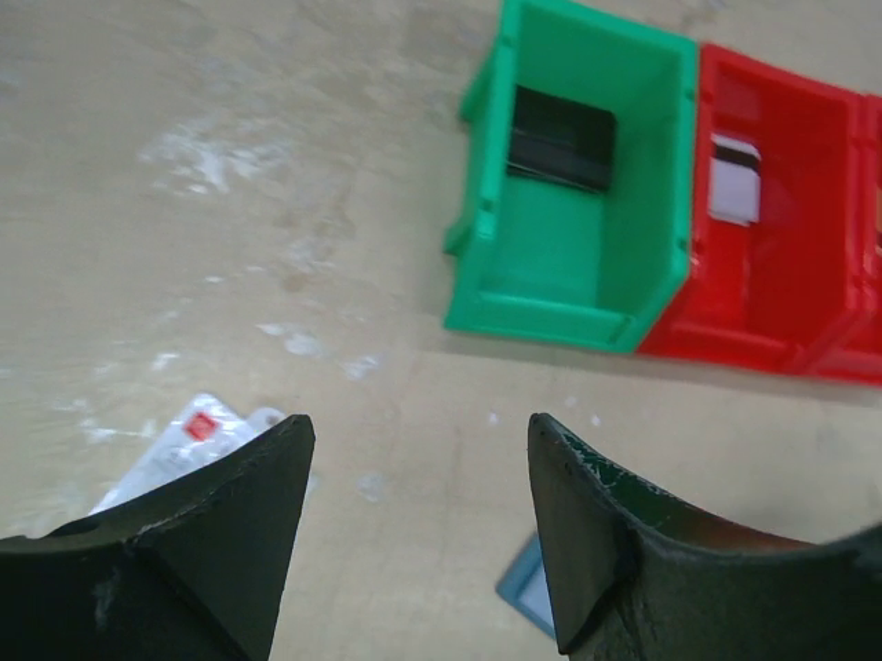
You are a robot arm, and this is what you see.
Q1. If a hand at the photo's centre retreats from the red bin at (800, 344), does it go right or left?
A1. left

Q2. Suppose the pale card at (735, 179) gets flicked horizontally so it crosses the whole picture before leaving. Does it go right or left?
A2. left

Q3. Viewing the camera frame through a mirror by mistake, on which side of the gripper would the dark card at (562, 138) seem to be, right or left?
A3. left

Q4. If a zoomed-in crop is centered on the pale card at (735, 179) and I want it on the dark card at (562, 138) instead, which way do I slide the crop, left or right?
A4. left

